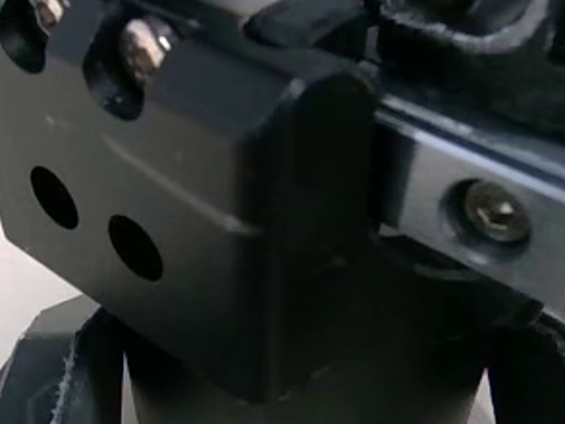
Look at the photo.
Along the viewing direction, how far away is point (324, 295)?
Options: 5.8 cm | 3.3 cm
5.8 cm
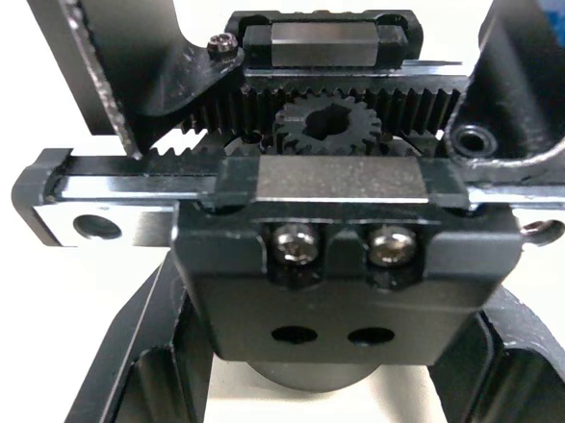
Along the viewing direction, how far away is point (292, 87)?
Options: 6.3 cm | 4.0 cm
6.3 cm
